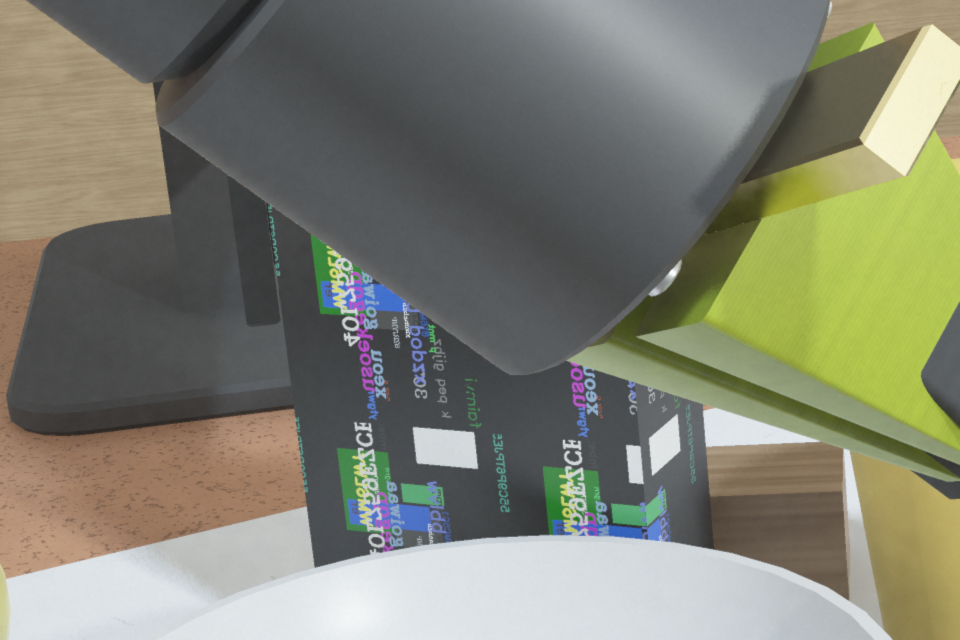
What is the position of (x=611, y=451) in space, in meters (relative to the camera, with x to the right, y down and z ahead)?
(0.027, 0.027, 0.533)

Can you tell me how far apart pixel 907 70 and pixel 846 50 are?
3.6 cm

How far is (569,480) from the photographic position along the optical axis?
54.0 centimetres

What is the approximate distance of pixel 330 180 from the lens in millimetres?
255

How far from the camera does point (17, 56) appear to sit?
2865mm

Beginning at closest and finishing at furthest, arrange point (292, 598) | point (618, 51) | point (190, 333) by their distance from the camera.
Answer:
point (618, 51) < point (292, 598) < point (190, 333)

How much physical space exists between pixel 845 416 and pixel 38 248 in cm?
73.1

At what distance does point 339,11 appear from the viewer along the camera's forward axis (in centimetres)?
24.3

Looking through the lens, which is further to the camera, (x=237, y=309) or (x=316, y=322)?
(x=237, y=309)

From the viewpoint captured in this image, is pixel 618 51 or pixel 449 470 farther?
pixel 449 470

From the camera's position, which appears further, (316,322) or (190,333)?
(190,333)

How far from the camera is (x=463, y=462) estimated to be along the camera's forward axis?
551 mm

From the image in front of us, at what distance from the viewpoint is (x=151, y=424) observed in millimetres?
764

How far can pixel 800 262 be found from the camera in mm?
264

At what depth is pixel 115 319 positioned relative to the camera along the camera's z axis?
842 millimetres

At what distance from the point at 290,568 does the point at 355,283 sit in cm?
12.2

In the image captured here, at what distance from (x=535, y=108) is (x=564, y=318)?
0.94 inches

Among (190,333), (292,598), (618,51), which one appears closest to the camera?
(618,51)

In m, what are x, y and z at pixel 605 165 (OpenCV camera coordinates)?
(0.012, -0.015, 0.249)

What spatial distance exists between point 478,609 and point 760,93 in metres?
0.29

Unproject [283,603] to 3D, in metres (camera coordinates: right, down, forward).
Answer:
(-0.040, 0.058, 0.525)

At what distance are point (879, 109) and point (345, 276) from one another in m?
0.32

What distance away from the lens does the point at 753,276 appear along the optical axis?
0.26 metres
